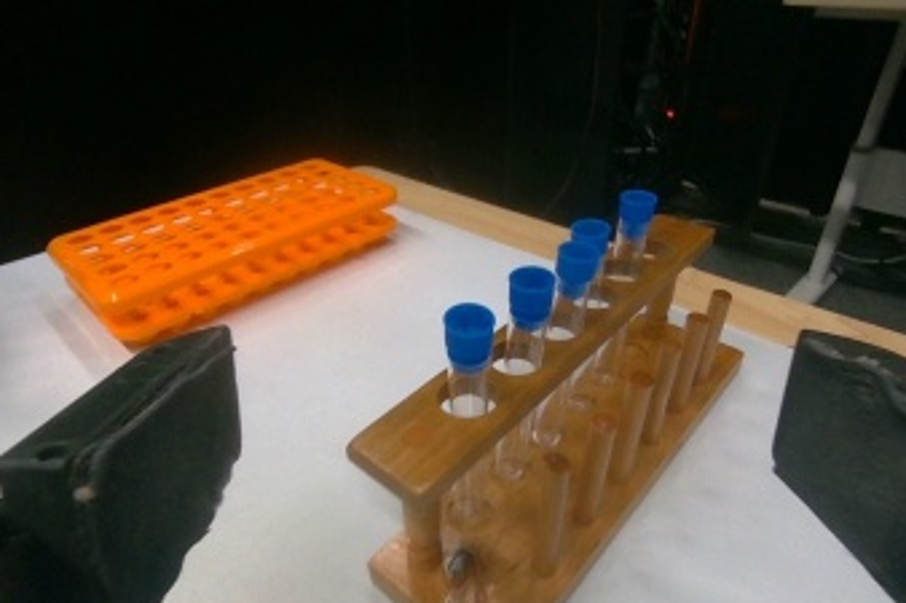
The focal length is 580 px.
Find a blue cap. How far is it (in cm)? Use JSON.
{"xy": [470, 320], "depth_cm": 19.2}
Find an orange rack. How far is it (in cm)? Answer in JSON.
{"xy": [162, 266], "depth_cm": 39.2}
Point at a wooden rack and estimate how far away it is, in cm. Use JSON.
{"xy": [416, 448], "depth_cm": 19.3}
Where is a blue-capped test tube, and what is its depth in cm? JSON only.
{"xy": [639, 199], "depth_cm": 27.4}
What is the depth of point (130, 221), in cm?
45.1
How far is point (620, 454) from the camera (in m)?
0.254
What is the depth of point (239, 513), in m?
0.277
